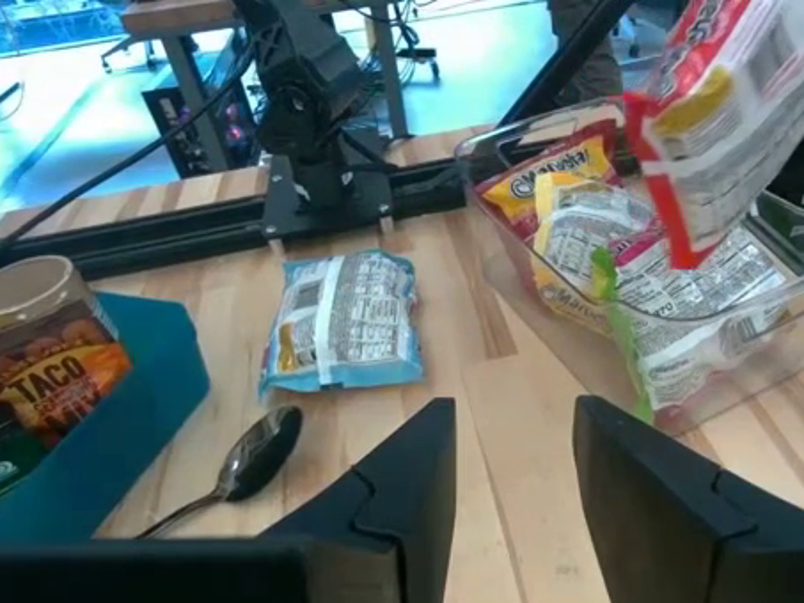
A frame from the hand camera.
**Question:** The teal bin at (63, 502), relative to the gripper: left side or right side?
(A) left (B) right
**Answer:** A

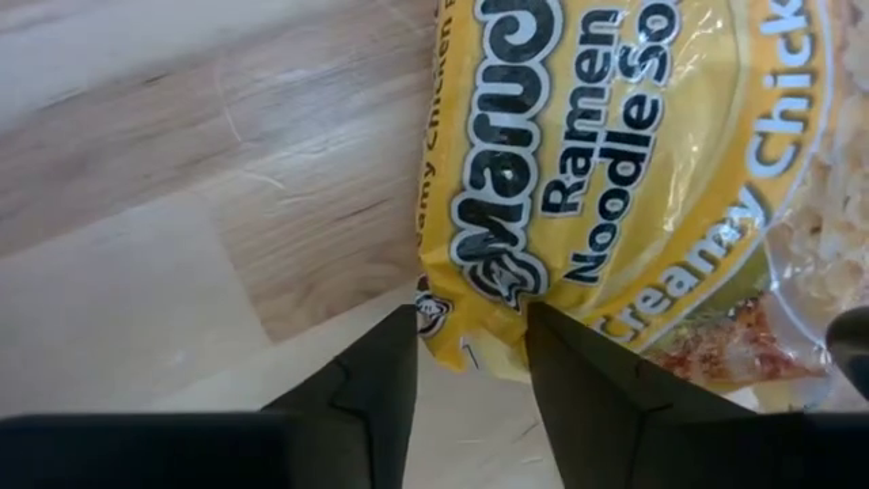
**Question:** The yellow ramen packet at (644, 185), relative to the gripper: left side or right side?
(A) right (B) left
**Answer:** A

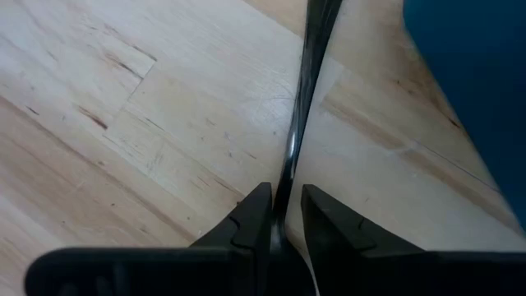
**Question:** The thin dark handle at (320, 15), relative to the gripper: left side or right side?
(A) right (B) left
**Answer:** A

